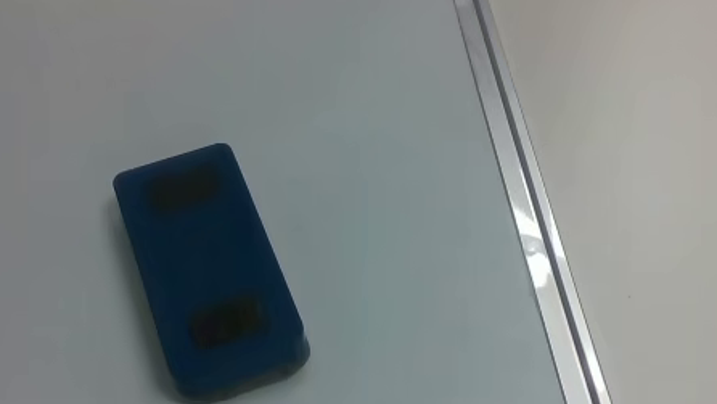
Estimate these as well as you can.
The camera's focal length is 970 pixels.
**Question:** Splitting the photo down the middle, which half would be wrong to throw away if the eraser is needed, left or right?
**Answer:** left

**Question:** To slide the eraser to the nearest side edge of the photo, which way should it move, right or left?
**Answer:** left

